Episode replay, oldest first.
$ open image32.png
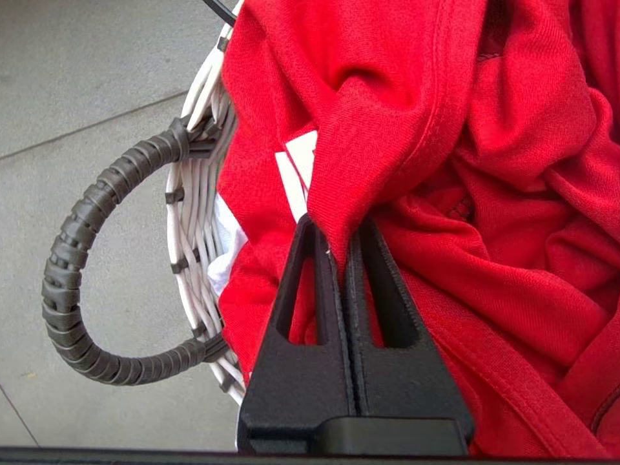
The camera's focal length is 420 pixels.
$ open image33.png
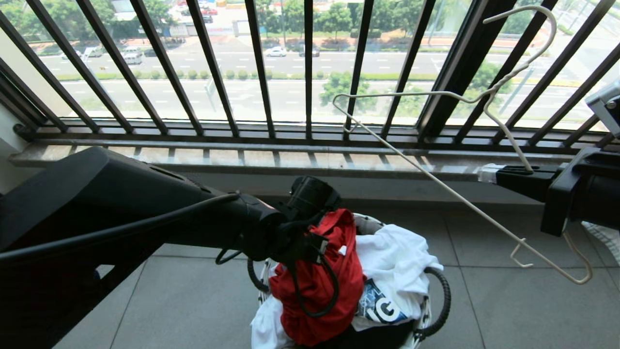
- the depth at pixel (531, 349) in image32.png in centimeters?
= 13.2
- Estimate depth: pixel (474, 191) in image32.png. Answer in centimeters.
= 12.7
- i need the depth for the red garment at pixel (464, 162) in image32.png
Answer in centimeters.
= 12.5
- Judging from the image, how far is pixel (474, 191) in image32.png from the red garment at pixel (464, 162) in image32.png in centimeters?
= 1.0
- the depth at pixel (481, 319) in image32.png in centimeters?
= 12.6
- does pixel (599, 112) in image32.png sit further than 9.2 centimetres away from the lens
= Yep
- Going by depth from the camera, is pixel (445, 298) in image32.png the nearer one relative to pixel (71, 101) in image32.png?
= Yep
